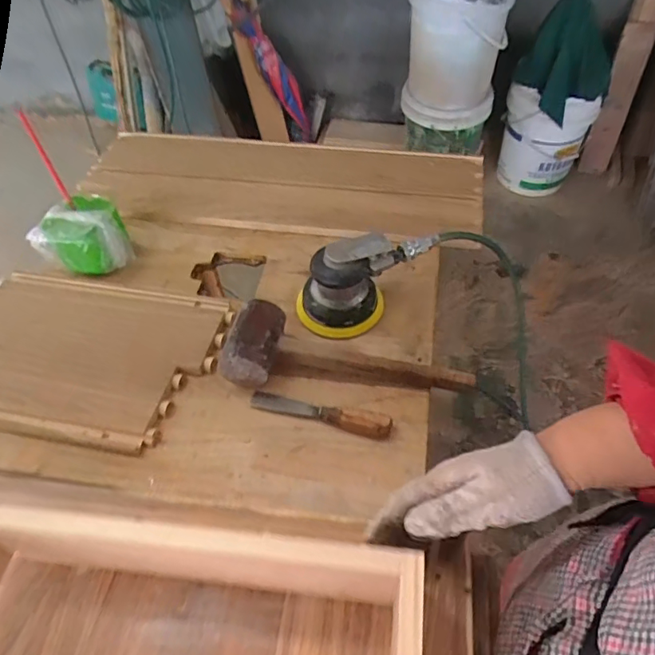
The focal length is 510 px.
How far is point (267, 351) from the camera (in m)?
0.584
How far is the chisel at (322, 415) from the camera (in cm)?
59.3
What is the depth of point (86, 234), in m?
0.702
